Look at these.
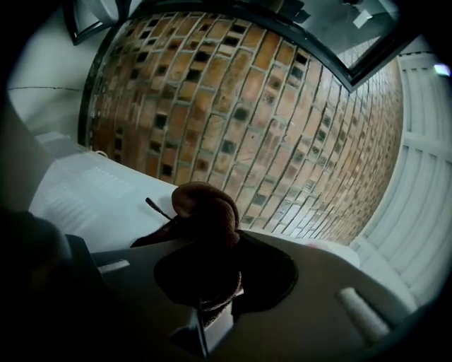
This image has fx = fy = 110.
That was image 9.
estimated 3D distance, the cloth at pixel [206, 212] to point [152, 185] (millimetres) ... 136
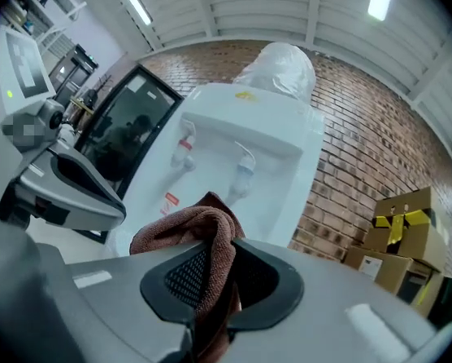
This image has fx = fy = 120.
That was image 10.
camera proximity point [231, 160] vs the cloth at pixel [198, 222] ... cloth at pixel [198, 222]
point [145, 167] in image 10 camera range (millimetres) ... 218
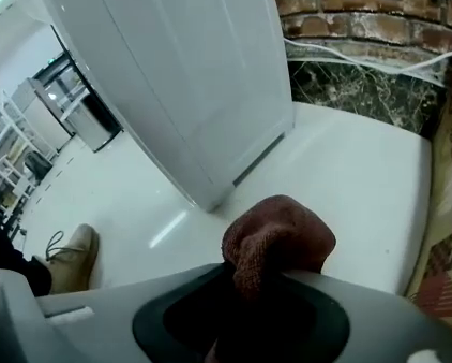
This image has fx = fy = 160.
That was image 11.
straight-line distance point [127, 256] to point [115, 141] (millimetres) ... 719
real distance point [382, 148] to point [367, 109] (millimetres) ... 119
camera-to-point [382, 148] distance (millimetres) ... 225
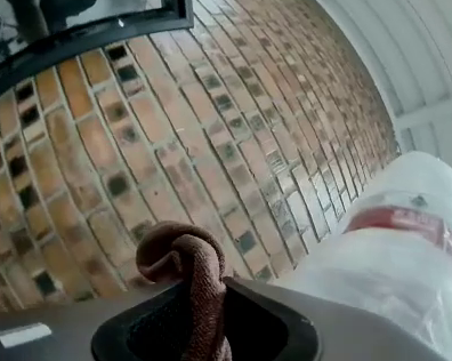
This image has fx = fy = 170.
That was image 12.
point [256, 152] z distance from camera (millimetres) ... 427
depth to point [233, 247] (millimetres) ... 370
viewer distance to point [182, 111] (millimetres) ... 363
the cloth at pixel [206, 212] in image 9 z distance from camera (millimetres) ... 110
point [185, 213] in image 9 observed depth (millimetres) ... 123
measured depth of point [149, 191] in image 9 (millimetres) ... 159
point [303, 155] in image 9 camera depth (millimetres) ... 334
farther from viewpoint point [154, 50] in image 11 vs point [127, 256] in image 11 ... point [127, 256] in image 11
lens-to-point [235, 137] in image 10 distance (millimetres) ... 224
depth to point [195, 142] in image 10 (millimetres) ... 241
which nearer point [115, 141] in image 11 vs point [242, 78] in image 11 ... point [242, 78] in image 11
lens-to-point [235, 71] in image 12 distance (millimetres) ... 444
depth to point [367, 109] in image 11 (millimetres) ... 273
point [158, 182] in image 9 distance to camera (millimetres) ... 193
